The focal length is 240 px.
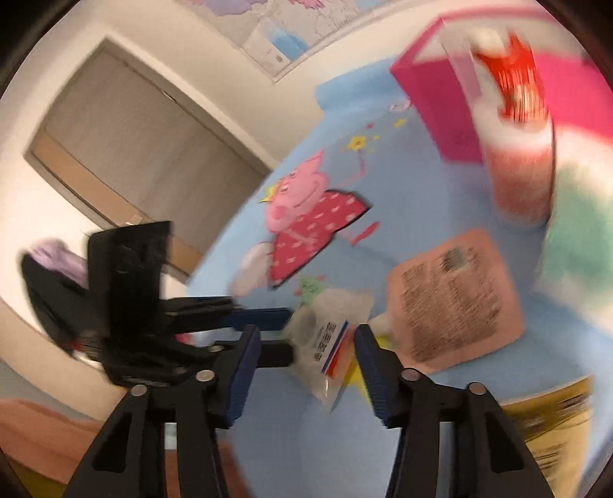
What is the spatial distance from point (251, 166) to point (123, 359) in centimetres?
137.5

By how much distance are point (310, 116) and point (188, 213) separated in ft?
3.044

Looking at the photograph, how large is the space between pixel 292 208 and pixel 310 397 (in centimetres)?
21.2

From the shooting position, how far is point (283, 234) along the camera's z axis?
0.263m

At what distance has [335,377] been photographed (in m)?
0.132

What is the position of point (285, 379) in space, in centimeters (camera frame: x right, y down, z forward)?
(-1.6, 7.9, 15.7)

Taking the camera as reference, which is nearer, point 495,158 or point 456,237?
point 495,158

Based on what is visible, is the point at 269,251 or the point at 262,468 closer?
the point at 262,468

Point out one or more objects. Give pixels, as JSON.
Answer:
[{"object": "yellow packet", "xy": [552, 421]}]

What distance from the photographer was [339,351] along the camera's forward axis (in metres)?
0.140

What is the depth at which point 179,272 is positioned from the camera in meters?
1.269

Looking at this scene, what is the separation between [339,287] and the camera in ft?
0.556

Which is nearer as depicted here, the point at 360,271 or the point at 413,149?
the point at 360,271

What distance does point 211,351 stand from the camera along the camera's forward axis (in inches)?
4.82

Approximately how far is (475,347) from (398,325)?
4.5 cm

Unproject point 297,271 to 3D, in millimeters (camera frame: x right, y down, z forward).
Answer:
(-10, 2, 212)

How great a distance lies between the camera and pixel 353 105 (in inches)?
14.90

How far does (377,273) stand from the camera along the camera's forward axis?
15.3 centimetres
